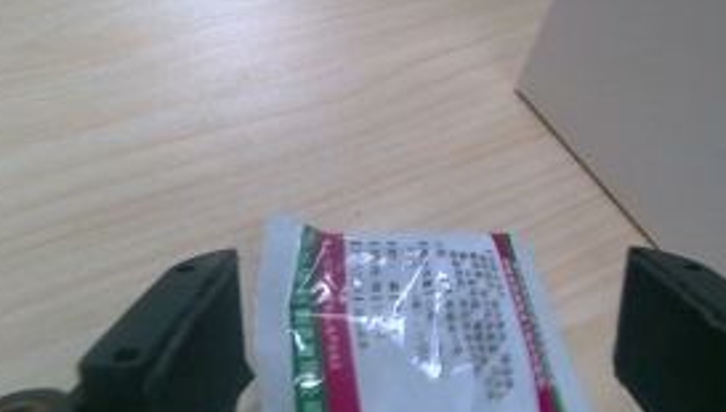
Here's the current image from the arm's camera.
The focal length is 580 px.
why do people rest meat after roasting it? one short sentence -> Resting helps the meat keep its juices when it's cut.
Measure the white sachet at 421,344 to point 429,392, straight line. Use inches. Digits only. -> 0.5
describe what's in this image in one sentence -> A shiny printed packet lies on a light surface with wood grain, between two dark gripper fingers, with a plain flat-sided object at the upper right.
I want to know how far point 692,19 is from the camera. Use inches. Digits only. -> 5.7
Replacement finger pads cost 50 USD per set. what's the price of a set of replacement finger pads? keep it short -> 50 USD per set
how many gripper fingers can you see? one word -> Two
How far from the camera would you say the white sachet at 421,344 is in inches? Digits only. -> 5.6
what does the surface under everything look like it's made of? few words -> Light wood or wood laminate
